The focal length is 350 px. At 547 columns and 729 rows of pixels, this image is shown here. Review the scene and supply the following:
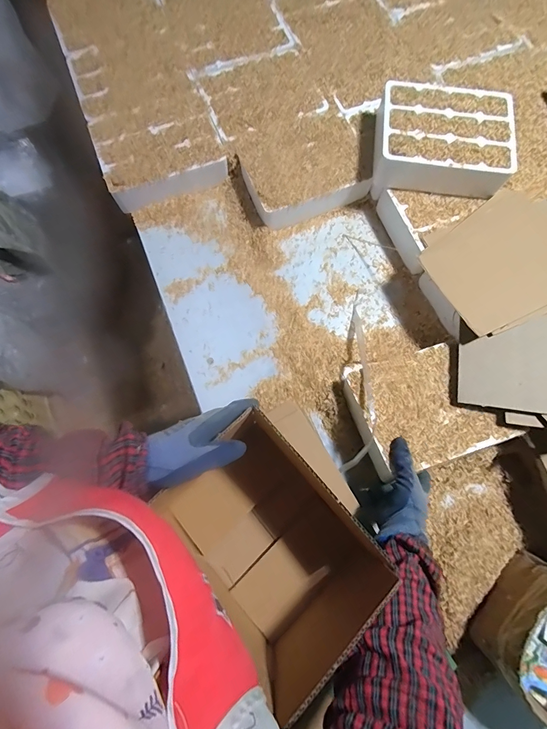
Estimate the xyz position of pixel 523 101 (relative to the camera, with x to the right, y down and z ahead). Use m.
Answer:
(0.524, -0.551, 0.717)

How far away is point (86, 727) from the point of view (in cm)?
13.0

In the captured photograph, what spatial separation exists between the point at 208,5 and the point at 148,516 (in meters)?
1.050

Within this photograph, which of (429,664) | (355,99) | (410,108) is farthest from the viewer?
(355,99)

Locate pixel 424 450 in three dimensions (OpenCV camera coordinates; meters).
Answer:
(0.233, 0.131, 0.545)

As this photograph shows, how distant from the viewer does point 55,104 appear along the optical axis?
108.1 centimetres

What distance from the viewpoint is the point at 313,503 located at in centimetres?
54.7

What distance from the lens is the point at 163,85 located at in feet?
2.417

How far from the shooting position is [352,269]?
726 mm

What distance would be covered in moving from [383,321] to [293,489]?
368mm

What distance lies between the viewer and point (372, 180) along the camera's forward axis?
67.9 centimetres

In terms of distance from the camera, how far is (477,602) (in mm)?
579

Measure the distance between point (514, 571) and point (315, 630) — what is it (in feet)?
1.134

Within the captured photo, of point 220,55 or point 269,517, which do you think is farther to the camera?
point 220,55

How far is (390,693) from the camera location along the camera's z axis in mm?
327

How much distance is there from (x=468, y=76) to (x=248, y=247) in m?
0.605

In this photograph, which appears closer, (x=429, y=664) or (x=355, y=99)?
(x=429, y=664)

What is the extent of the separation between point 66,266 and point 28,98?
1.806ft

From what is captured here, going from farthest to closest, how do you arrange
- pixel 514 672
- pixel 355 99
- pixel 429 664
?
pixel 355 99 → pixel 514 672 → pixel 429 664

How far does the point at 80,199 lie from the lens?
1351mm

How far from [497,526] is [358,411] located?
0.304 metres

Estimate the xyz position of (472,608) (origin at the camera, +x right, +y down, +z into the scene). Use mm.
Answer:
(322, 393, 576)

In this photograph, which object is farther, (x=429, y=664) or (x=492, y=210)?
(x=492, y=210)
